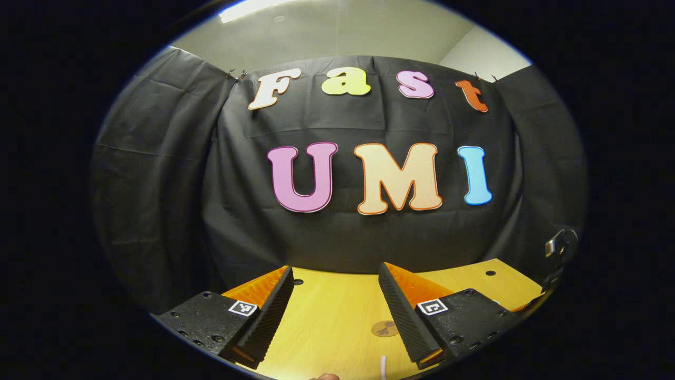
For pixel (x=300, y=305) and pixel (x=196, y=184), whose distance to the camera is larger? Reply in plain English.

Pixel (x=196, y=184) is further away.

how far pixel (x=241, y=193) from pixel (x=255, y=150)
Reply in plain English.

~22.7 cm

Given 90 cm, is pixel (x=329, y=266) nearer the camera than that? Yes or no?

yes

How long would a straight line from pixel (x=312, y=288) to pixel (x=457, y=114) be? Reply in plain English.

I get 106.0 cm.

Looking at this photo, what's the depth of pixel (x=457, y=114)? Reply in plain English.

53.9 cm or so.

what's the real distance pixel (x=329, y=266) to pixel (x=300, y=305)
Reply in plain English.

My estimate is 22.9 cm.

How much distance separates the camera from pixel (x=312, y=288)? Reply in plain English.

It's about 57.8 cm away.

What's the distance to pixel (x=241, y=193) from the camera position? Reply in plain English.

Maybe 67.8 cm.

